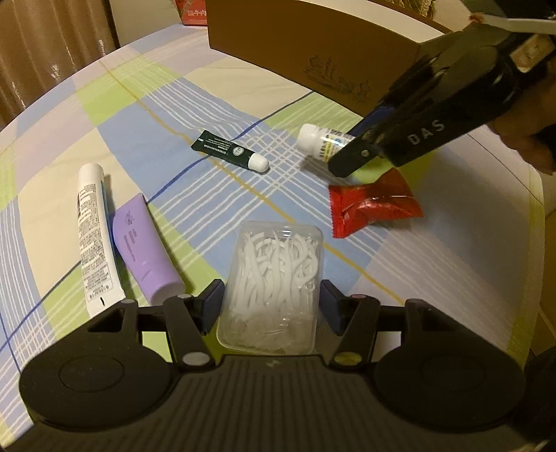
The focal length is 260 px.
Relative to the camera, the spot at pixel x=134, y=209 sits at a depth of 19.5 centimetres.
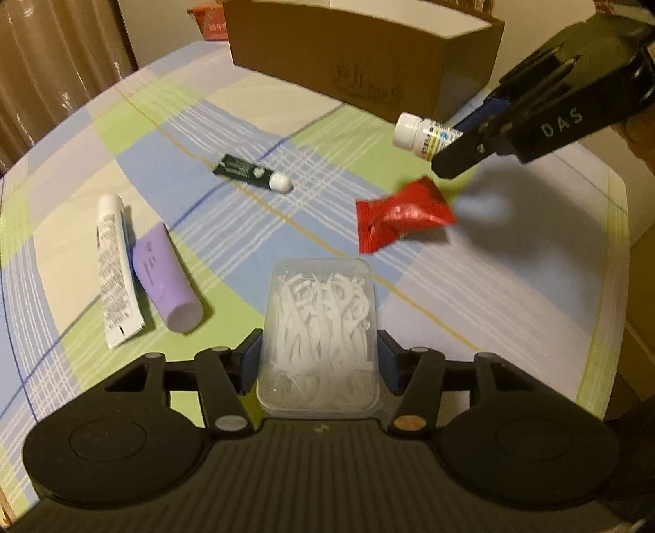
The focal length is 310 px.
Relative to the camera, the spot at pixel x=483, y=128 sits at a depth of 12.9 centimetres.
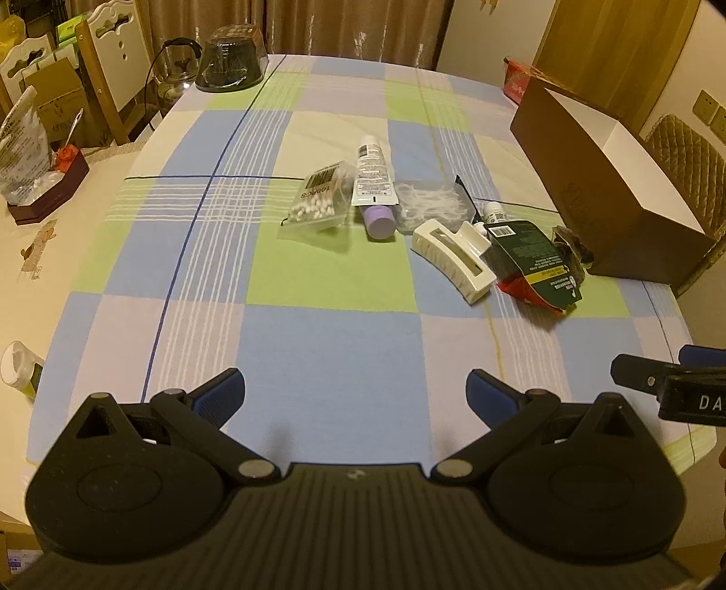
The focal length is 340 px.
Relative to the camera, the spot at pixel x=513, y=119 sits at a depth of 56.7 centimetres.
